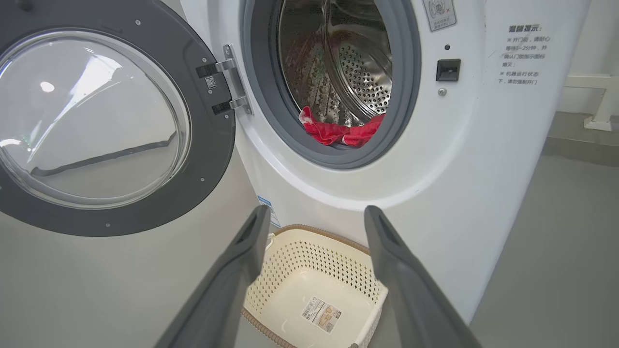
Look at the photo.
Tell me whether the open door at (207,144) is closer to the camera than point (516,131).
no
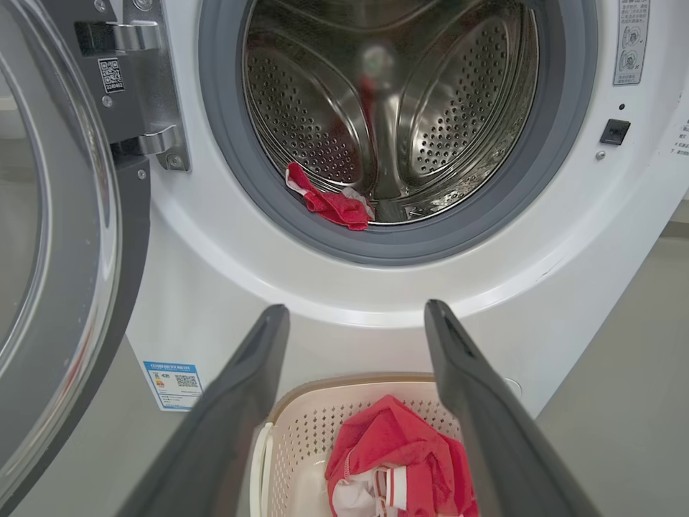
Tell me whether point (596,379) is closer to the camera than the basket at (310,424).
no
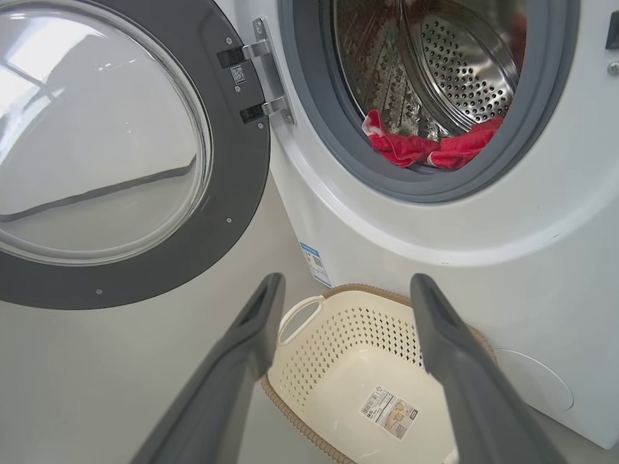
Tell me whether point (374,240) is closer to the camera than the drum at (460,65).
yes
